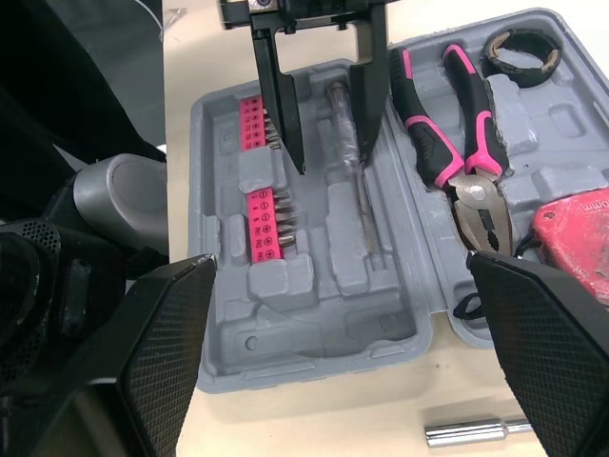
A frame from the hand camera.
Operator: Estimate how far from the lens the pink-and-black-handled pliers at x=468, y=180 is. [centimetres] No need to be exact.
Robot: I'd estimate 19 centimetres.
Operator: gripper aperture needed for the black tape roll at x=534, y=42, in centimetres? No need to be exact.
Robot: Close to 4 centimetres.
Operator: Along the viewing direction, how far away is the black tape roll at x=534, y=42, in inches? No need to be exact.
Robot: Roughly 9 inches from the viewpoint.
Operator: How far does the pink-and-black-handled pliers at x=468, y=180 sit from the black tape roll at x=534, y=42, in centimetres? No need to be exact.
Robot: The distance is about 12 centimetres.
